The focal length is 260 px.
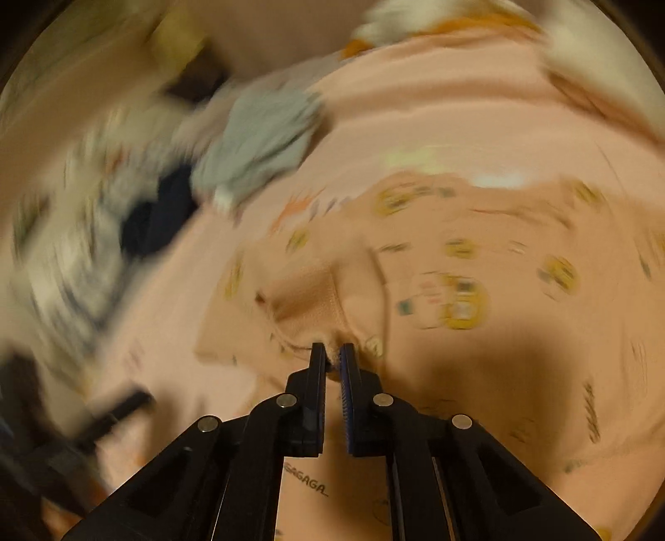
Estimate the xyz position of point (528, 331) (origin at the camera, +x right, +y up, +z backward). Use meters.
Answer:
(0.095, -0.022, -0.096)

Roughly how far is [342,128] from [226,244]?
0.930 feet

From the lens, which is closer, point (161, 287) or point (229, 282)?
point (229, 282)

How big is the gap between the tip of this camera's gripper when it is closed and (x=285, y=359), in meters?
0.045

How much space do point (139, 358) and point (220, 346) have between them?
0.205 m

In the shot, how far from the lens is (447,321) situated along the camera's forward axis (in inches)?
4.74

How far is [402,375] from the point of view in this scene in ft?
0.381

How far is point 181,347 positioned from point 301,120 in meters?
0.381

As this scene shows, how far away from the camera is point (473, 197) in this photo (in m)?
0.154

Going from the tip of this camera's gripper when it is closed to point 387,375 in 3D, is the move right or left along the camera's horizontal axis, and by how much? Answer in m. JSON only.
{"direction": "right", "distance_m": 0.026}

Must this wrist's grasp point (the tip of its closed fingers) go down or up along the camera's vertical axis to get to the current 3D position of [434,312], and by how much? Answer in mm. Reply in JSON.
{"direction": "up", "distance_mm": 22}

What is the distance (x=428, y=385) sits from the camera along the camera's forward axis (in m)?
0.107

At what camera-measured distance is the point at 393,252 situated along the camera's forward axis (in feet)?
0.536

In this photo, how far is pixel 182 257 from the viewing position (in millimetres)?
408

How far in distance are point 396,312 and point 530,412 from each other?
0.091 metres

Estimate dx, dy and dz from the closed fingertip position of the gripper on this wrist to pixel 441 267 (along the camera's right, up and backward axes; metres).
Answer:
(0.062, 0.046, -0.011)

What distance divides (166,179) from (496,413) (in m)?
0.647

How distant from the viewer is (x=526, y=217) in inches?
5.07

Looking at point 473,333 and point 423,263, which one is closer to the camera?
point 473,333

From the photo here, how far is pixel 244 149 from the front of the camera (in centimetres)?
40.7

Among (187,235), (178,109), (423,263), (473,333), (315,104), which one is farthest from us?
(178,109)

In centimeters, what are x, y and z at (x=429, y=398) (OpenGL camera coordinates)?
(4.4, -5.2, -10.3)

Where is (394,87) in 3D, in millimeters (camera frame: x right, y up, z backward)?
(95, 303, -298)

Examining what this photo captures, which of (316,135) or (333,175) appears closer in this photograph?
(333,175)

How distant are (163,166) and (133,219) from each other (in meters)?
0.322

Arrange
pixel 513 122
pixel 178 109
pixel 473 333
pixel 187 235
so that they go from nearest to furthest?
pixel 473 333, pixel 513 122, pixel 187 235, pixel 178 109

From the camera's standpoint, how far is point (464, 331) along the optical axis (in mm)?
113
